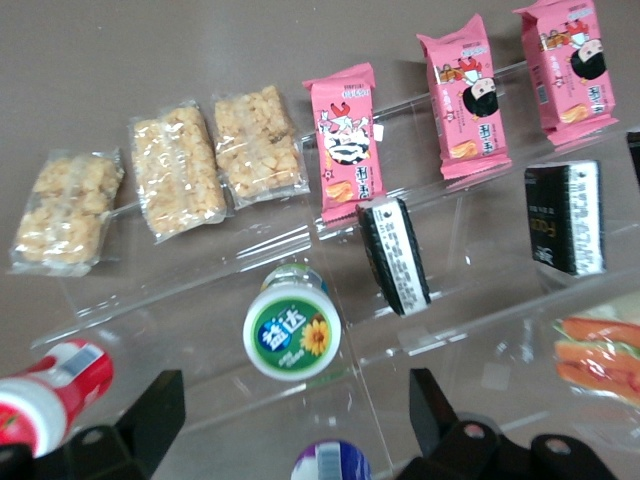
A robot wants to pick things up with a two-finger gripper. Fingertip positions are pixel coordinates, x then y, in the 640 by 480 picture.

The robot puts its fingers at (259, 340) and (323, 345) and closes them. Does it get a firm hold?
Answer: No

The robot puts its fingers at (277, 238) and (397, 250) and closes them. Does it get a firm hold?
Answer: No

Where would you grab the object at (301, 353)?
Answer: [[234, 311], [352, 324]]

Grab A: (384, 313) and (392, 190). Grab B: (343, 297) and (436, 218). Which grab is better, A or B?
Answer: A

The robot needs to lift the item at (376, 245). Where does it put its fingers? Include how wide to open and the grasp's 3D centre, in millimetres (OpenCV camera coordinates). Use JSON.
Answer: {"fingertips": [[354, 265], [425, 241]], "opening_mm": 53, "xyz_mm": [46, 9, 272]}

